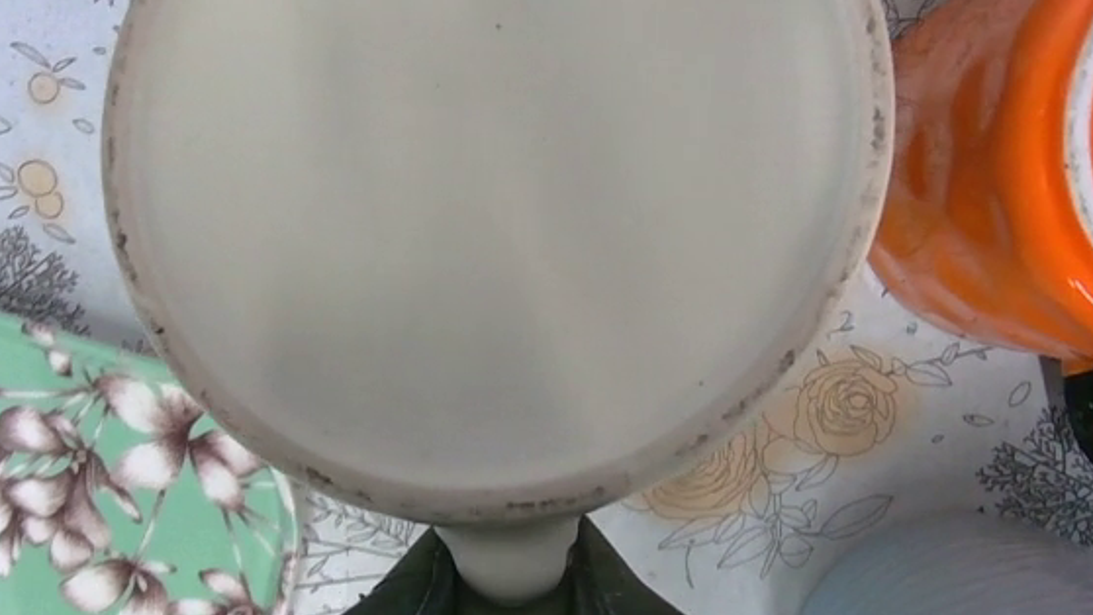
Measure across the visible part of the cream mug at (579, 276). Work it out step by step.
Physical size ≈ 8.6 cm
Edge pixels: (124, 276), (849, 276)
Apparent size = 849 - 124 = 725 px
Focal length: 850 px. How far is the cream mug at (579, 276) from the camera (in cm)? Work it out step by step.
Distance from the camera = focal length * physical size / apparent size = 850 * 8.6 / 725 = 10.1 cm
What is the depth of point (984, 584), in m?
0.177
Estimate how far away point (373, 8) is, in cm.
9.8
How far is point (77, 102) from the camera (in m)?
0.227
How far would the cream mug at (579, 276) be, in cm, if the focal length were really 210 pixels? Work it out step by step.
Distance from the camera = focal length * physical size / apparent size = 210 * 8.6 / 725 = 2.5 cm
